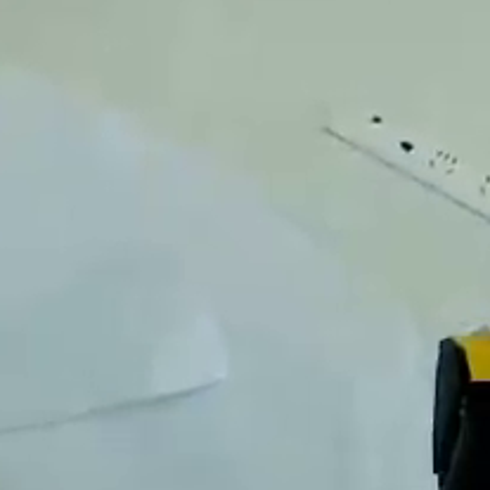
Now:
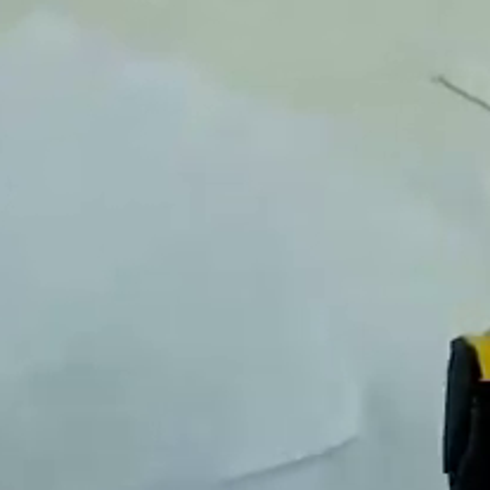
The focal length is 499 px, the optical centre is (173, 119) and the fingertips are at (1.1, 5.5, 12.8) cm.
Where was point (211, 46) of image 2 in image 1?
[144, 99]
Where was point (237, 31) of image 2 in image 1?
[165, 87]
